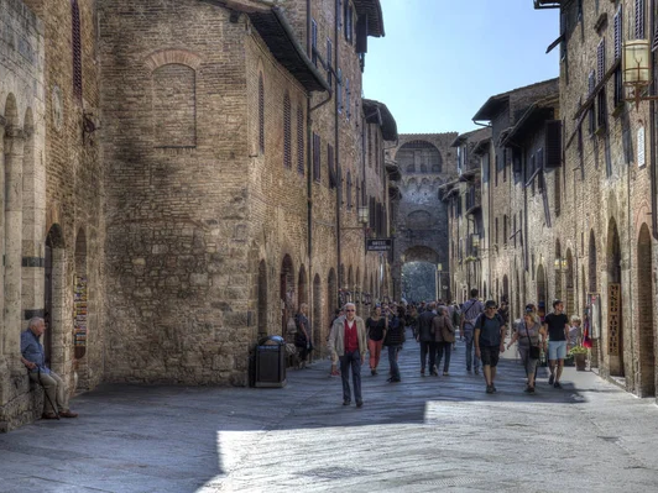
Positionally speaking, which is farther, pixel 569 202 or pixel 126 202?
pixel 569 202

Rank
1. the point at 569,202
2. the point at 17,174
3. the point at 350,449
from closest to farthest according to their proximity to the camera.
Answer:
the point at 350,449 < the point at 17,174 < the point at 569,202

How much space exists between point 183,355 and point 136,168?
3292 mm

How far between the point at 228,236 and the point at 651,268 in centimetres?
696

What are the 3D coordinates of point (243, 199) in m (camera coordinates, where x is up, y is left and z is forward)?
(0.80, 1.47, 18.39)

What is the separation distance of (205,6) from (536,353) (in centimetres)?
804

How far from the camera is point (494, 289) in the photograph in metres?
45.9

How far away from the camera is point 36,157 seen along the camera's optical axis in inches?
513

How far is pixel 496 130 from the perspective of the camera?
42.9m

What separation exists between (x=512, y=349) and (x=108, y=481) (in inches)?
1039

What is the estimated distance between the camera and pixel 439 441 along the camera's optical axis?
10902 millimetres

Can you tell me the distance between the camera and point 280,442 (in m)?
11.4

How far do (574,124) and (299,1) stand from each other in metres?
7.33

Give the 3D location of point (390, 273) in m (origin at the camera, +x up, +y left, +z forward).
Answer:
(-1.47, -3.30, 57.97)

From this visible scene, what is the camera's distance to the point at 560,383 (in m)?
19.0

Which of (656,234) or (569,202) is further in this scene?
(569,202)

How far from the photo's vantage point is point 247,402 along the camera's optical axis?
51.7 ft

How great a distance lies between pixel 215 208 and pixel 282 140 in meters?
4.61

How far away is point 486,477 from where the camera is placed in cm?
882

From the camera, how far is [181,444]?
11.2 metres

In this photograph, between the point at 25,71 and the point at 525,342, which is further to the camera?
the point at 525,342

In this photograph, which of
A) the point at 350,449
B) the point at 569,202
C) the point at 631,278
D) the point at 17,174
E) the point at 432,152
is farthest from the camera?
the point at 432,152

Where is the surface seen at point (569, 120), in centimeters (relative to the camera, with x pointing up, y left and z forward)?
(291, -555, 2477)
